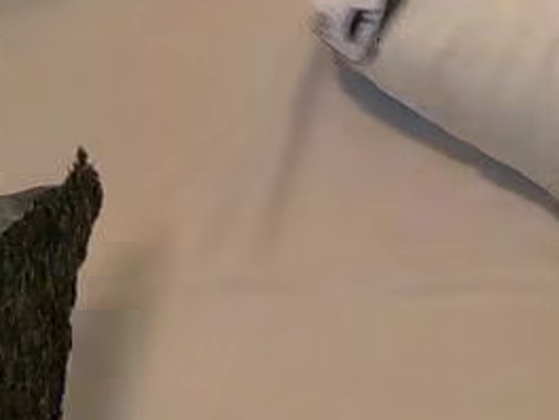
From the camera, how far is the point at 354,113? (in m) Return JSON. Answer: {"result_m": 0.533}
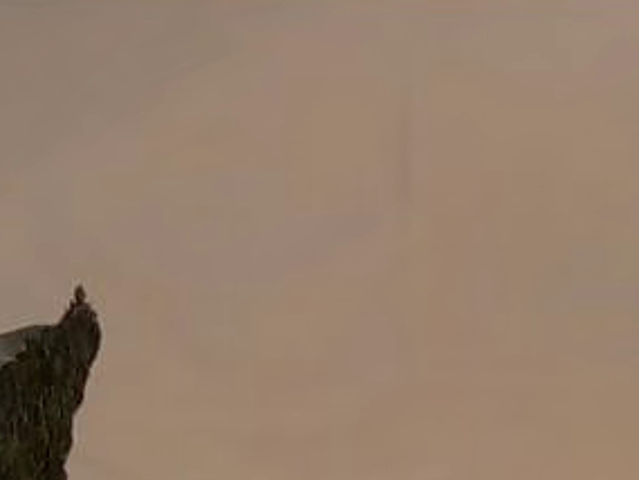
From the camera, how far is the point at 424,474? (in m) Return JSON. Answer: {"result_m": 0.400}
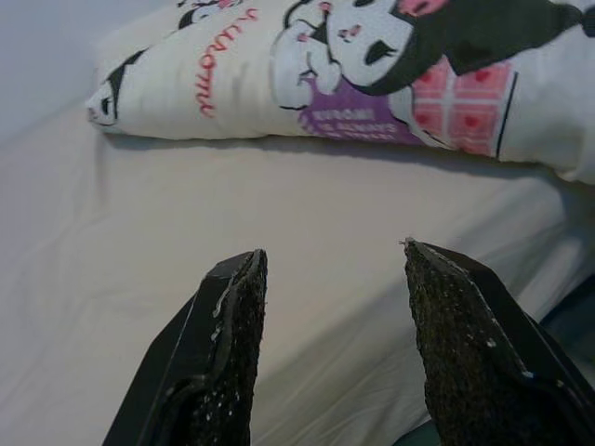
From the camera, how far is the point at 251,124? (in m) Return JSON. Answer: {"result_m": 0.399}
